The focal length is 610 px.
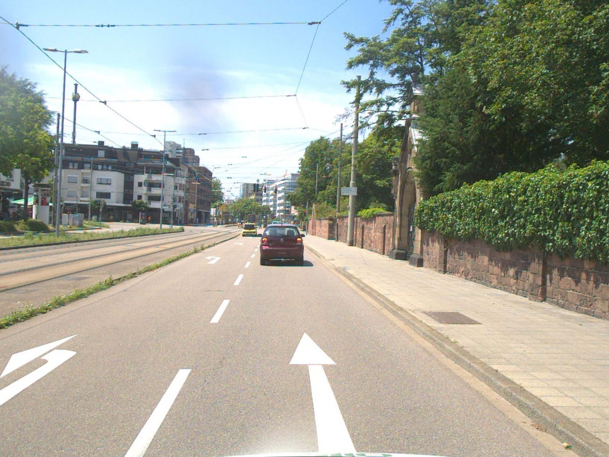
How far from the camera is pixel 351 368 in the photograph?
6433 mm

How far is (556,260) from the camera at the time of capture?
37.4 feet

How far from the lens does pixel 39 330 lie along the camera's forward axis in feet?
28.2

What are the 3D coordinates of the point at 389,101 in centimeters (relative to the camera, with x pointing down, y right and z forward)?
(-521, 370, 2652)

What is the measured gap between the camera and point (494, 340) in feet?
25.5

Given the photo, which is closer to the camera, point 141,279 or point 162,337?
point 162,337

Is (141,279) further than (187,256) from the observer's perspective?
No

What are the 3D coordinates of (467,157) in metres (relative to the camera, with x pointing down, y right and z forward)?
(-2.06, 5.00, 18.77)

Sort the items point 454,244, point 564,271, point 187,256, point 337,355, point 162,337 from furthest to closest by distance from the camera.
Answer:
point 187,256
point 454,244
point 564,271
point 162,337
point 337,355

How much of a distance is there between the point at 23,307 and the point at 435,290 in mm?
8103

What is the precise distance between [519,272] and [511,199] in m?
1.67

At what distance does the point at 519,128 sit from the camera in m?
18.5

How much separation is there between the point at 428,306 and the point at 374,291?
2.38 meters

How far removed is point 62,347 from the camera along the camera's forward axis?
7.55 m

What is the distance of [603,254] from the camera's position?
9.63 metres

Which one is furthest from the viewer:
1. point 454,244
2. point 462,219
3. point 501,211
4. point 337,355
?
point 454,244

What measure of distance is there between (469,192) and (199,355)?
409 inches

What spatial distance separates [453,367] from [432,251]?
1413 centimetres

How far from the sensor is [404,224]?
25691 millimetres

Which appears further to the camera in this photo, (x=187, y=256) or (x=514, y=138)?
(x=187, y=256)

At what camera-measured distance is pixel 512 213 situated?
1297cm

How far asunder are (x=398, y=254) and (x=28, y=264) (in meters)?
14.1

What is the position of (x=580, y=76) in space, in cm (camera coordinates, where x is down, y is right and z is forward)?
(-338, 644, 1427)
